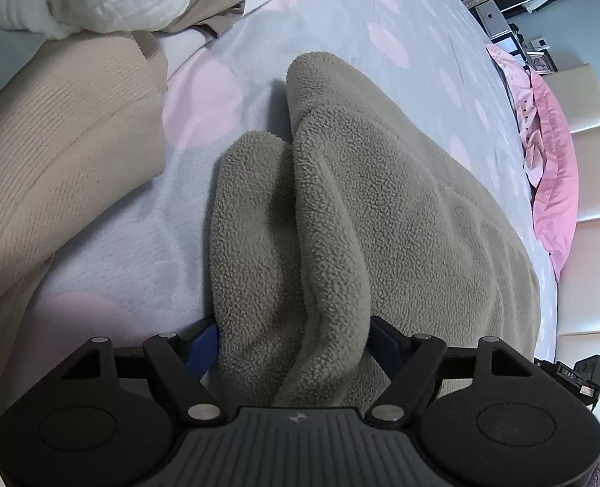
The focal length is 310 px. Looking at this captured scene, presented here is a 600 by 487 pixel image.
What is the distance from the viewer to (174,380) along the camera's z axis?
70 millimetres

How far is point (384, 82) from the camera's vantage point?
0.229m

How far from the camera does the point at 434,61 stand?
0.338m

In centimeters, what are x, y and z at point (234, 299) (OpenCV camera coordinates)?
(-2.5, 2.1, 11.7)

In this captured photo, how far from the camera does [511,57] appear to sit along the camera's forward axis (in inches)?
32.65

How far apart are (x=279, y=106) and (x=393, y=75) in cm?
14.9

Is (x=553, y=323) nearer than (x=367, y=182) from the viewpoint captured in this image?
No

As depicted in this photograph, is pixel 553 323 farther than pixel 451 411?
Yes

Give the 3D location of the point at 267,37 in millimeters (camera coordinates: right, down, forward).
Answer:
(-19, -122, 155)

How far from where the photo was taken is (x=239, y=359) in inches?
4.28

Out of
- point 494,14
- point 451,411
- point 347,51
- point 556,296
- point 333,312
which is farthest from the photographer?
point 494,14

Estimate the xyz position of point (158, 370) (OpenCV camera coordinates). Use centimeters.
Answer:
(-3.8, 3.4, 7.3)

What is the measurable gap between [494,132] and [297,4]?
503 millimetres

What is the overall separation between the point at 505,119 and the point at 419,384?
87.2 cm

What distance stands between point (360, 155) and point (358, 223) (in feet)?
0.104

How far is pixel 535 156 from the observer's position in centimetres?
76.3

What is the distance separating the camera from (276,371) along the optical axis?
0.357 ft

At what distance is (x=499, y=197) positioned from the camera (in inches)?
16.45

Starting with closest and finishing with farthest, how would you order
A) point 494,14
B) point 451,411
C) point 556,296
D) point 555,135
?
point 451,411 < point 555,135 < point 556,296 < point 494,14

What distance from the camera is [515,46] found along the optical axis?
1.117m

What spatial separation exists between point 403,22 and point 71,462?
0.444 m

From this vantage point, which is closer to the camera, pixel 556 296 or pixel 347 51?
pixel 347 51

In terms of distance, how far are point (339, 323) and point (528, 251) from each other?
687mm
